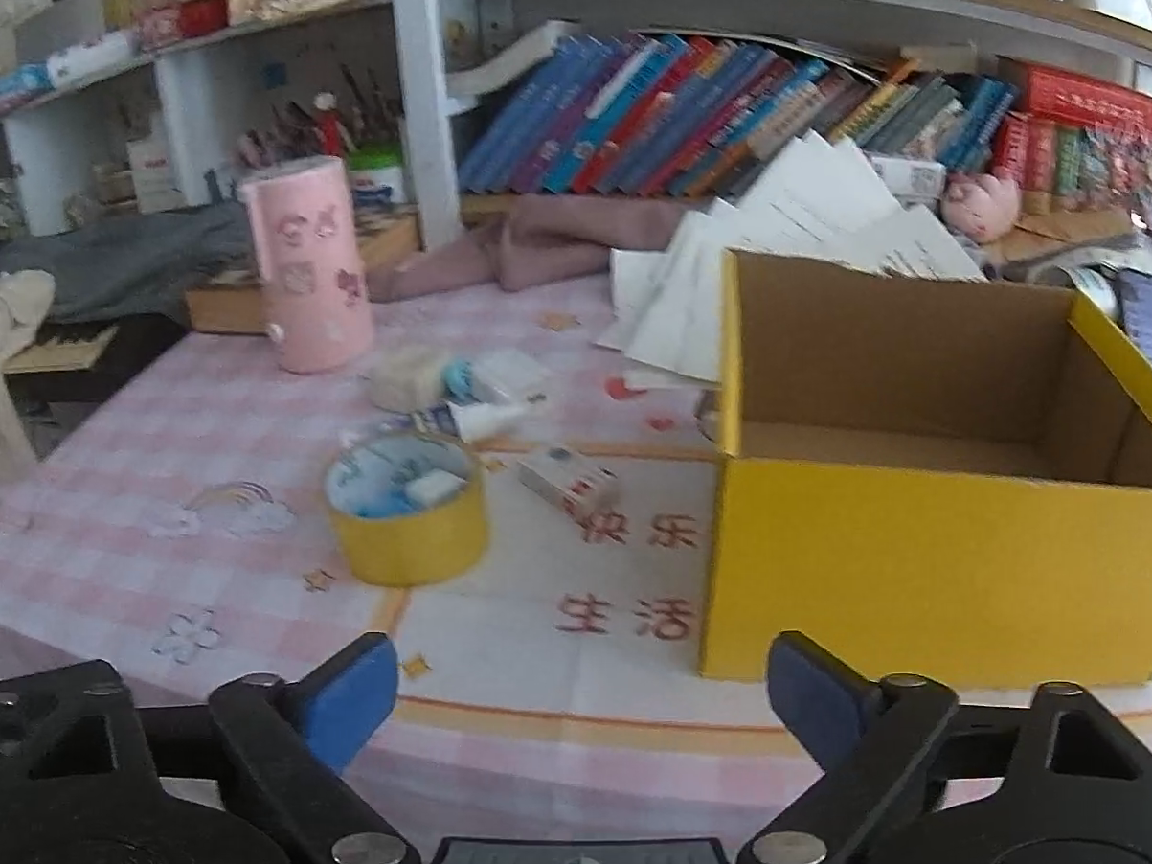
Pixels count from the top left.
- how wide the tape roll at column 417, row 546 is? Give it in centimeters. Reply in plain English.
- The physical width of the tape roll at column 417, row 546 comes out to 7.9 centimeters.
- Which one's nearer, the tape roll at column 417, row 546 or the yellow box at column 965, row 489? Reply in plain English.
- Looking at the tape roll at column 417, row 546 and the yellow box at column 965, row 489, what sits nearer the lens is the yellow box.
